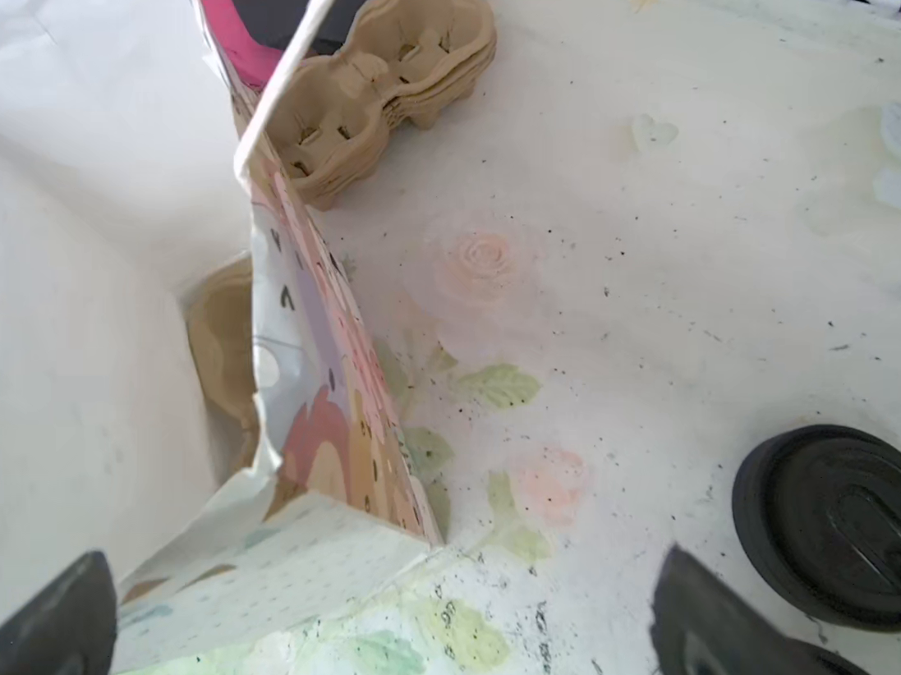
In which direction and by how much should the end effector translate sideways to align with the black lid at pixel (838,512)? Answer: 22.4 cm right, approximately.
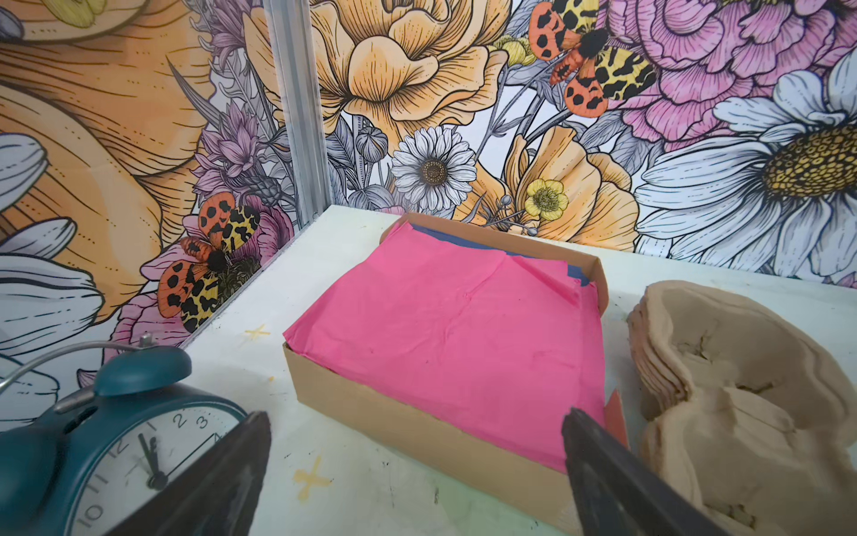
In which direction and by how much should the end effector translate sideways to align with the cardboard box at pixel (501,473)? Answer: 4.7 cm right, approximately.
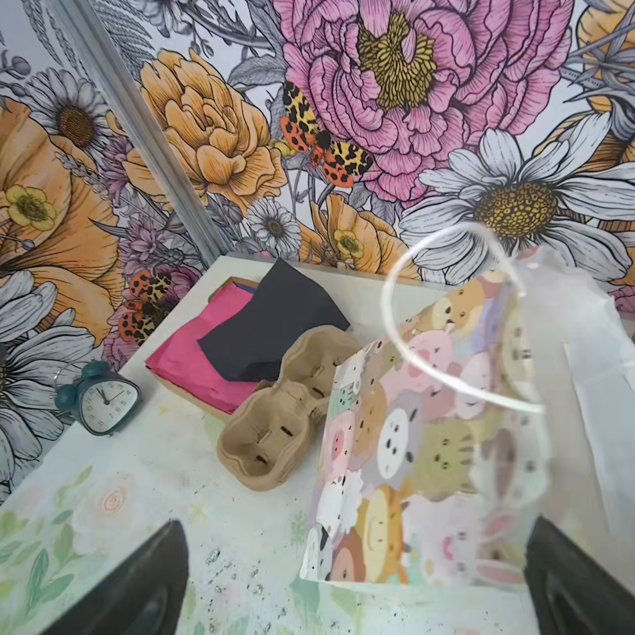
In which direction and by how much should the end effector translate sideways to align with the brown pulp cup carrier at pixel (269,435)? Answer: 11.2 cm left, approximately.
